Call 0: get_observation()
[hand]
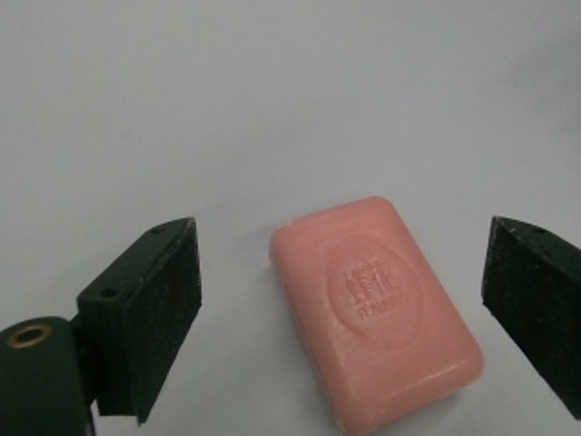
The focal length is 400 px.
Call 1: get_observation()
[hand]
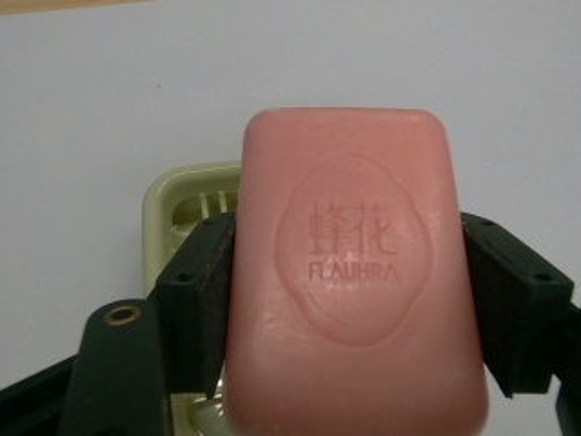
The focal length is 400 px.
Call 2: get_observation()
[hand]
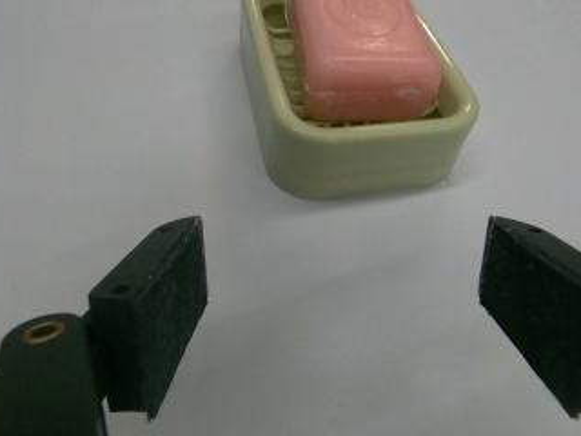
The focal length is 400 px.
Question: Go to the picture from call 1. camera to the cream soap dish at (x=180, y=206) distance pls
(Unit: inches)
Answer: About 7.2 inches

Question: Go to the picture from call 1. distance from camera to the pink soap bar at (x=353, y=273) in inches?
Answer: About 2.8 inches

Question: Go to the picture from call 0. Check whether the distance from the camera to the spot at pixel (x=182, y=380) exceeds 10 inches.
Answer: Nope

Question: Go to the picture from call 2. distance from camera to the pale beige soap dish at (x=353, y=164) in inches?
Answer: About 6.0 inches

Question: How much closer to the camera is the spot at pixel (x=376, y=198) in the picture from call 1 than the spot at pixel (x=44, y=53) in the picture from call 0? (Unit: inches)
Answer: 6.4 inches

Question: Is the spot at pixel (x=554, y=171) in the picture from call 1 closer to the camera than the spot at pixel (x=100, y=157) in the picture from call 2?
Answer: Nope

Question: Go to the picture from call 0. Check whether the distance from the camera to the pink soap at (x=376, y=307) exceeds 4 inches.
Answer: Yep

